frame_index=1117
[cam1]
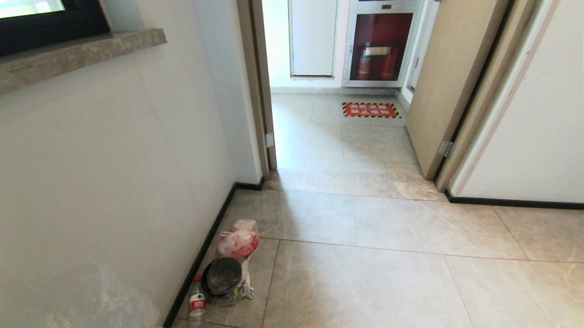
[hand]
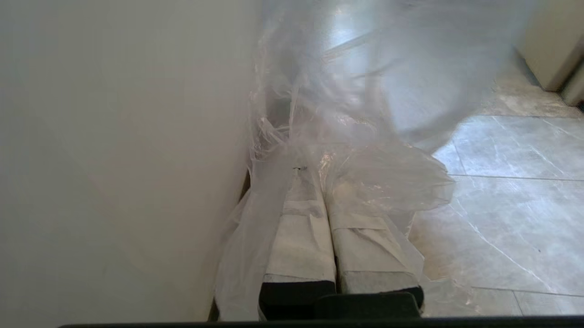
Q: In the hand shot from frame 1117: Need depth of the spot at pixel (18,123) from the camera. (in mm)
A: Around 229 mm.
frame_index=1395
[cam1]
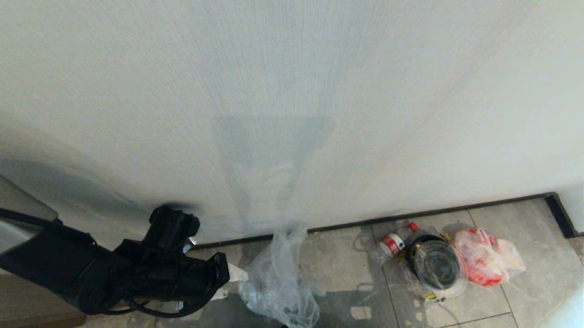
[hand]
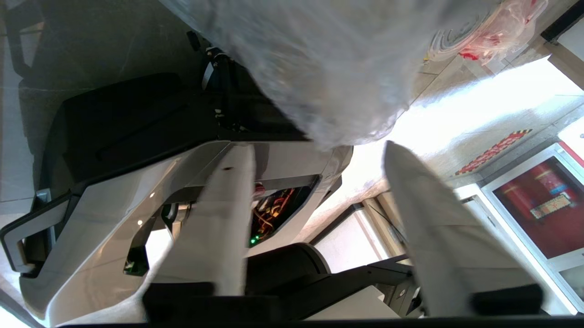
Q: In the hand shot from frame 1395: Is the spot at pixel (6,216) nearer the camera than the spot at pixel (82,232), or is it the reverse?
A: the spot at pixel (82,232)
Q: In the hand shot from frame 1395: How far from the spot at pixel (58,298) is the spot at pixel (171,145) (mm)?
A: About 391 mm.
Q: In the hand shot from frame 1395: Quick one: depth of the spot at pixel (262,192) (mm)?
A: The depth is 479 mm.
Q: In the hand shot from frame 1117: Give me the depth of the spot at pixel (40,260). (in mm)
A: It's about 299 mm away.
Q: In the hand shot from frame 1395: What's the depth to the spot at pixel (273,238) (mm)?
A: Looks like 732 mm.
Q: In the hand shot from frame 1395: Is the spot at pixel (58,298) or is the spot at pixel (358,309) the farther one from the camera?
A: The spot at pixel (58,298) is the farther one.
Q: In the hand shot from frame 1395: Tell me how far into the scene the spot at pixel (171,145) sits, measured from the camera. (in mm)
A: About 314 mm from the camera.
